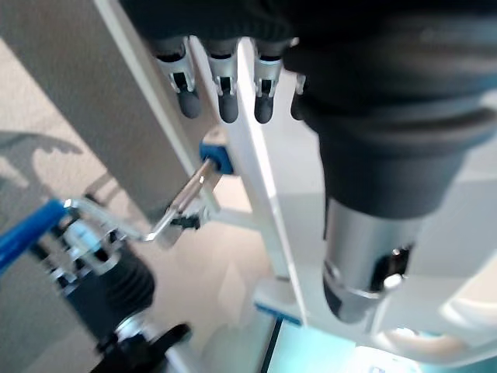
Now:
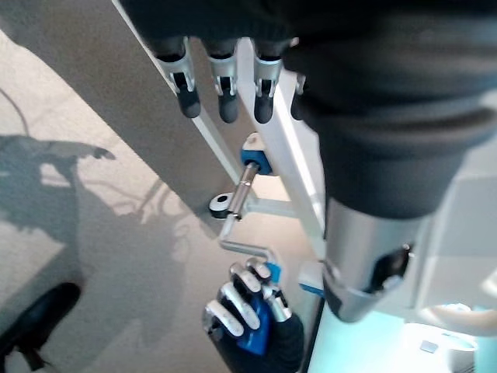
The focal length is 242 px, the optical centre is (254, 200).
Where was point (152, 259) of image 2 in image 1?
hidden
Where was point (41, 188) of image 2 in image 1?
out of view
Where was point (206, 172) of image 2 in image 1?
[165, 174]
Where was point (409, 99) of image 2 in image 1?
on the gripper
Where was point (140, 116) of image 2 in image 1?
[93, 100]
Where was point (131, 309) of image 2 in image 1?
[52, 324]
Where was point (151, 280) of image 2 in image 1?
hidden
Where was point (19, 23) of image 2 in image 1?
out of view
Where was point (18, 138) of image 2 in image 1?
out of view
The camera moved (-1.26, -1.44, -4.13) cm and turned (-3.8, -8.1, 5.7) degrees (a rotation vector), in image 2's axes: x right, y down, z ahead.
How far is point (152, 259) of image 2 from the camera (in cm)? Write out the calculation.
Same point in image 1: hidden, so can't triangulate
Depth ~ 69.5 cm
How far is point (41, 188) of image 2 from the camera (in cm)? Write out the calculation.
Same point in image 1: out of view, so can't triangulate
Depth ~ 50.2 cm
